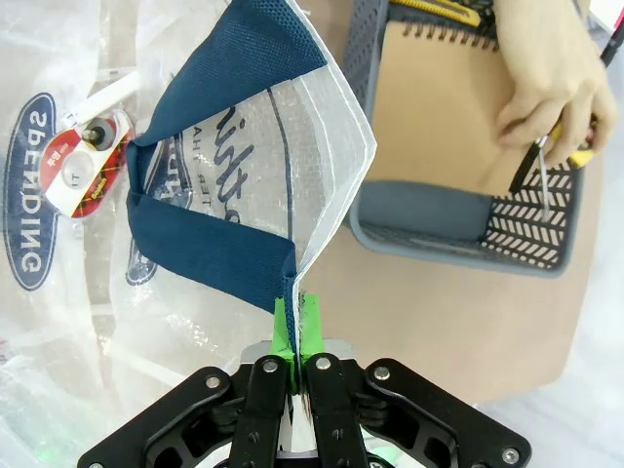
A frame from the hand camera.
> Looking at this photo, what's the depth of the dark handle located at (214,246)?
A: 17.9 centimetres B: 29.1 centimetres
A: 17.9 centimetres
> Looking at this photo, what's the depth of point (508,338)?
A: 43.2 centimetres B: 23.7 centimetres
A: 43.2 centimetres
> Looking at this photo, what's the depth of point (56,21)?
A: 14.6 centimetres B: 26.0 centimetres
B: 26.0 centimetres
> Looking at this photo, what's the depth of point (95,429)?
A: 32.0 centimetres B: 52.7 centimetres
A: 32.0 centimetres
